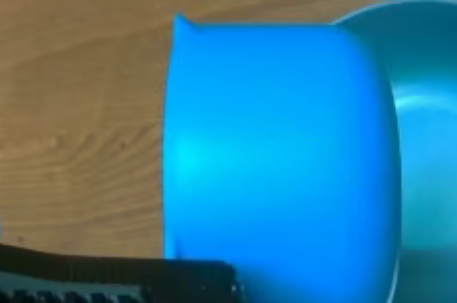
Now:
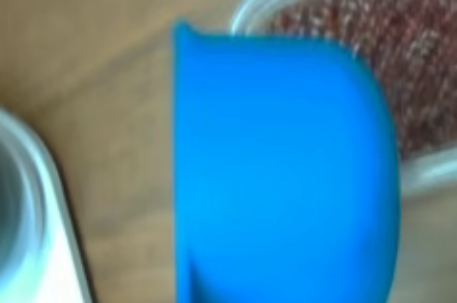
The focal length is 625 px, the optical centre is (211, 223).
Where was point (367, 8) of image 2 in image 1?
out of view
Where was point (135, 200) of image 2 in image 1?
out of view
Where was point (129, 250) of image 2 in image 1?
out of view
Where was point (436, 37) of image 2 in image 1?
out of view
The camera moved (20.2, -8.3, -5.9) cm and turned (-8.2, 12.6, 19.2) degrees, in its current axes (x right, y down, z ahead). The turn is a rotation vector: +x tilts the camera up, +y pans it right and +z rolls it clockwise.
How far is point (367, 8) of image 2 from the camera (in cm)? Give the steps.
In image 1: out of view, so can't triangulate
Depth: about 31.7 cm
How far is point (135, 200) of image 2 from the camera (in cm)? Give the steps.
In image 1: out of view, so can't triangulate
Depth: about 41.7 cm
